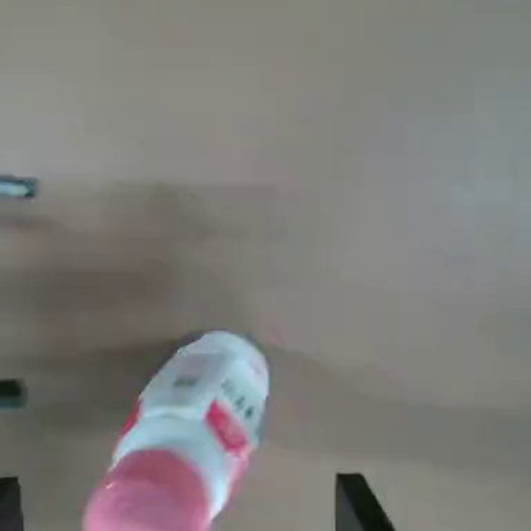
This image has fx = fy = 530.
(1) Is the gripper lined up with the pink cap to within 1 cm? Answer yes or no.
Solution: No.
(2) Is the gripper going to be short of the bottle even after moving 8 cm in the direction it points? Answer yes or no.
Solution: No.
(3) How far should the end effector advance along its axis to be level with the pink cap in centimetres?
Solution: 1.0
